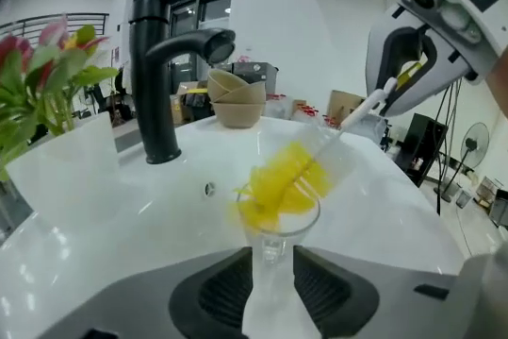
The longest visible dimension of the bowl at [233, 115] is 8.5 cm.
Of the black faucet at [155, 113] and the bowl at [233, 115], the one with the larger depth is the bowl.
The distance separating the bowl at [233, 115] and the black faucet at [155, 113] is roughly 14.8 cm.
